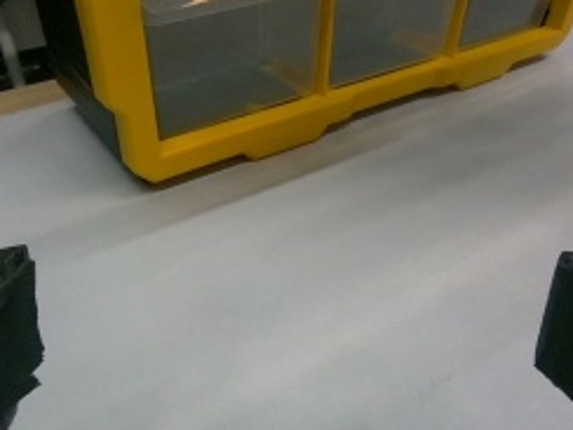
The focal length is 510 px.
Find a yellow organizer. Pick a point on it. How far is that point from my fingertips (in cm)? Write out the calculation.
Where the fingertips would meet: at (283, 283), depth ≈ 11.4 cm
Yellow organizer: at (219, 59), depth ≈ 28.0 cm
Forward = object depth - fingertip depth = 28.0 - 11.4 = 16.6 cm
Right of the fingertips ≈ -2.1 cm
Down from the fingertips ≈ -11.2 cm
Straight-line distance = sqrt(forward^2 + right^2 + down^2) = sqrt(16.6^2 + (-2.1)^2 + (-11.2)^2) = 20.1 cm
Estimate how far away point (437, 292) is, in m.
0.232
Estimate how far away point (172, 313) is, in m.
0.225
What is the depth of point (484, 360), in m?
0.203
